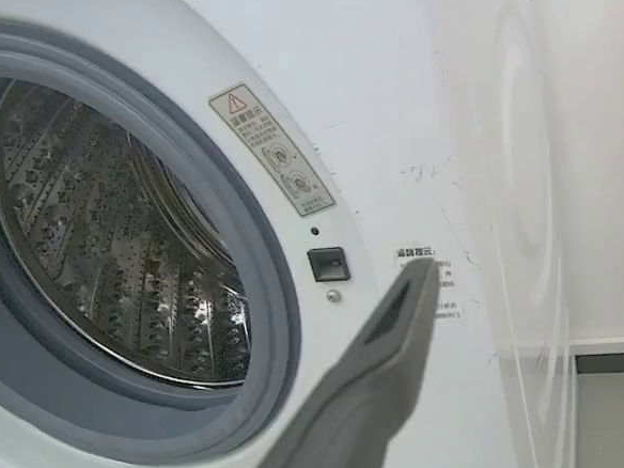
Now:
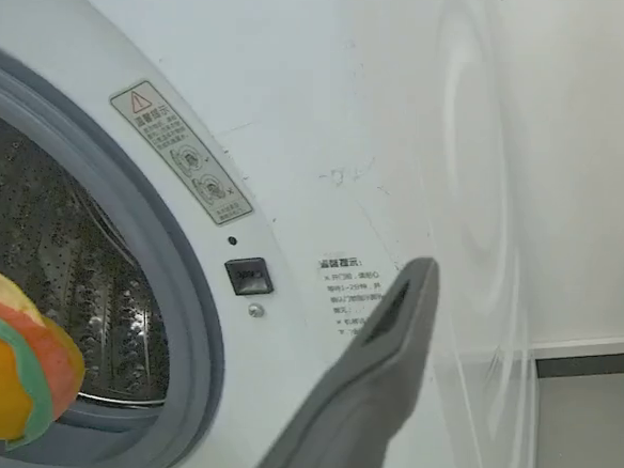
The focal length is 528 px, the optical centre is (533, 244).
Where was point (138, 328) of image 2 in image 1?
[202, 316]
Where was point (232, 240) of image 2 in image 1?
[314, 231]
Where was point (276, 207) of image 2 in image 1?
[359, 201]
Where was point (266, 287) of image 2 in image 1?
[344, 275]
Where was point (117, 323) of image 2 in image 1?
[182, 311]
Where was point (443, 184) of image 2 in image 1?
[502, 181]
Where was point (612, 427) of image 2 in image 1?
out of view
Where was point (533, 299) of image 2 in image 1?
[573, 296]
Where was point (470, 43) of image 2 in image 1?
[521, 45]
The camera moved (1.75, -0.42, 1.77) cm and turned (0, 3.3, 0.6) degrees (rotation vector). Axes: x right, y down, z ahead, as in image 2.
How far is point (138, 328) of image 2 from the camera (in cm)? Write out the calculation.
In image 1: (202, 316)
Lens distortion: too large to triangulate
Depth ~ 60.6 cm
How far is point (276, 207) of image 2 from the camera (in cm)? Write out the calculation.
In image 1: (359, 201)
Lens distortion: small
Without the rotation = (359, 201) rotated by (0, -3.3, -0.6) degrees = (324, 202)
Parallax in x = 324 - 276 = 48 px
Pixels from centre = 324 - 533 = -209 px
Depth = (focal length * move right - pixels from centre * move ahead) / parallax = (528 * 1.75 - (-209) * 1.77) / 48 = (924 - (-369.93)) / 48 = 1293.93 / 48 = 27.0 cm
